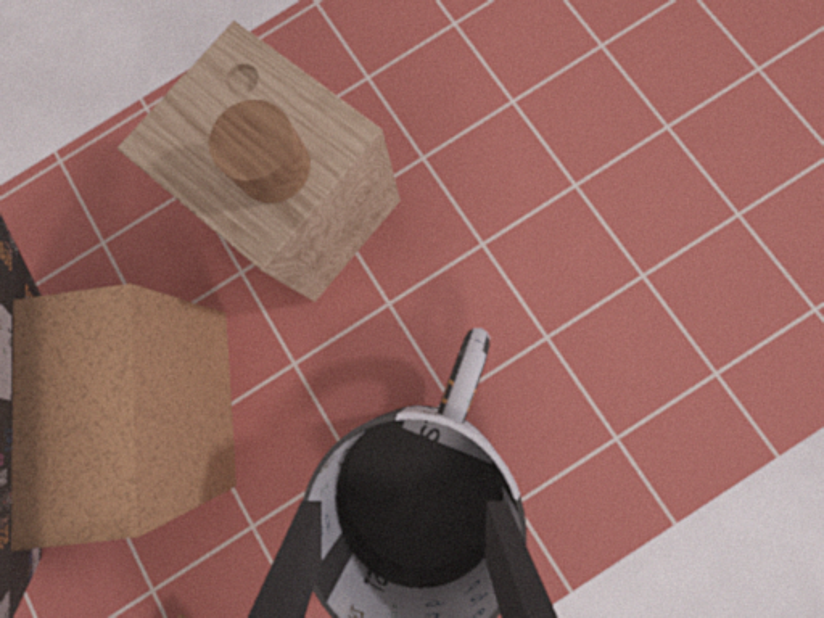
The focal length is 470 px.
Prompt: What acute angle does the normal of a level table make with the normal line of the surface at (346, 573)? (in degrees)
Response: 90

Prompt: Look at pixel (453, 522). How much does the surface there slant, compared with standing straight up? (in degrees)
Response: 90

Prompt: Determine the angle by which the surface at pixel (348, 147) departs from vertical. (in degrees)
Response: 90

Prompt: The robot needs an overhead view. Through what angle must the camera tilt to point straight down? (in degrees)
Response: 9

